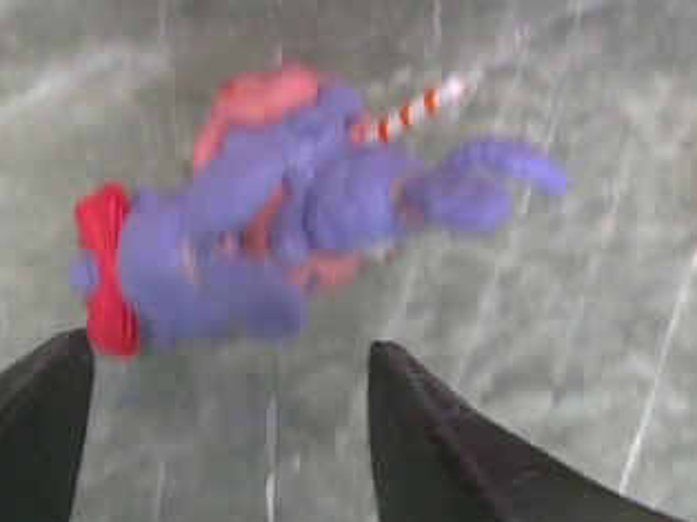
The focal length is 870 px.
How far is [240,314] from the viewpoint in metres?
0.173

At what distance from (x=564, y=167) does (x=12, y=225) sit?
180 millimetres

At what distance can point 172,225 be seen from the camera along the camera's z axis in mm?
191

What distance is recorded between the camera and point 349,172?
21.1cm

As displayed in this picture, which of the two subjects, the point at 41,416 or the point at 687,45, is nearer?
the point at 41,416

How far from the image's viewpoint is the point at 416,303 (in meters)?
0.276

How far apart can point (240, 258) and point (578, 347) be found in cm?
16.3

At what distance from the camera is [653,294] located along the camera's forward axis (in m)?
0.316

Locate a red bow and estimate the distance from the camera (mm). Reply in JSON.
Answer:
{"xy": [109, 298], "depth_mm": 212}

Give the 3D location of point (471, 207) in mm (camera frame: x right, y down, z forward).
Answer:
(25, -11, 182)

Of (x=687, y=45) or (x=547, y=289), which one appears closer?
(x=547, y=289)

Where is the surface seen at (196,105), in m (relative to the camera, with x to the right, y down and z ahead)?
(-0.044, -0.045, 0.246)

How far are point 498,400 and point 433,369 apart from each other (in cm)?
2.6

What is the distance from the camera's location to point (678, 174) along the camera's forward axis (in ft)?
1.052

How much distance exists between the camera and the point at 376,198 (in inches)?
8.18

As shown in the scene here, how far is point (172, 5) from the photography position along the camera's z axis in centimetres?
24.3

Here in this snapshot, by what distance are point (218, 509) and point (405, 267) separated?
3.63 inches

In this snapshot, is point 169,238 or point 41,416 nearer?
point 41,416
